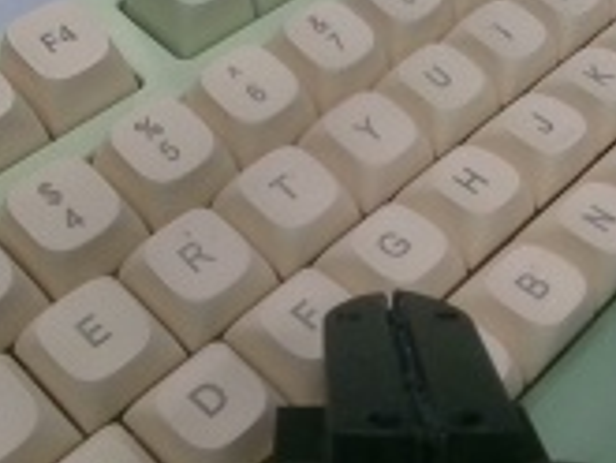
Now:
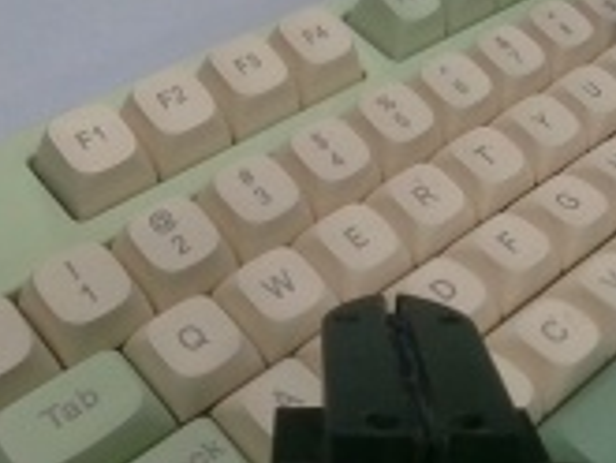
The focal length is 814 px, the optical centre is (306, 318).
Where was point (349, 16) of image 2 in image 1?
[125, 3]
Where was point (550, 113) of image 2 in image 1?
[380, 118]
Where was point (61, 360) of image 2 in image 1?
out of view
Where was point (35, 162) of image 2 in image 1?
out of view
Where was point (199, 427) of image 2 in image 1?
out of view
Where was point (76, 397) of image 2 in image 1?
out of view
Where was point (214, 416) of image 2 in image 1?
out of view
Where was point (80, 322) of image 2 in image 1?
out of view
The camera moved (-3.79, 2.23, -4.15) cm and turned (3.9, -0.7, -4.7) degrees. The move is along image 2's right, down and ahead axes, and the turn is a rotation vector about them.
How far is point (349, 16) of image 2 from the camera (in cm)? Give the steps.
In image 1: (125, 3)
Lens distortion: small
Without the rotation = (125, 3) rotated by (-3.9, 0.7, 4.7) degrees = (163, 53)
Parallax in x = 163 - 349 = -186 px
Pixels from centre = 163 - 306 = -143 px
Depth = (focal length * move right - pixels from centre * move ahead) / parallax = (814 * (-3.79) - (-143) * (-4.15)) / (-186) = (-3085.06 - 593.45) / (-186) = -3678.51 / (-186) = 19.8 cm
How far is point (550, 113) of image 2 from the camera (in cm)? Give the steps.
In image 1: (380, 118)
Lens distortion: small
Without the rotation = (380, 118) rotated by (-3.9, 0.7, 4.7) degrees = (403, 183)
Parallax in x = 403 - 550 = -147 px
Pixels from centre = 403 - 306 = 97 px
Depth = (focal length * move right - pixels from centre * move ahead) / parallax = (814 * (-3.79) - 97 * (-4.15)) / (-147) = (-3085.06 - (-402.55)) / (-147) = -2682.51 / (-147) = 18.2 cm
